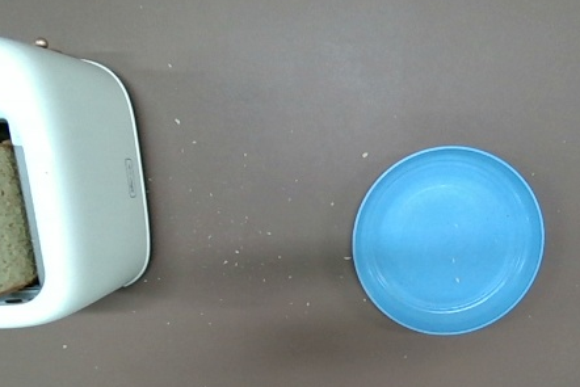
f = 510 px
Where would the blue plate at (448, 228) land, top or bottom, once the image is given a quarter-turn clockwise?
bottom
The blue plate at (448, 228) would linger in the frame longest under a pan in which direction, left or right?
right
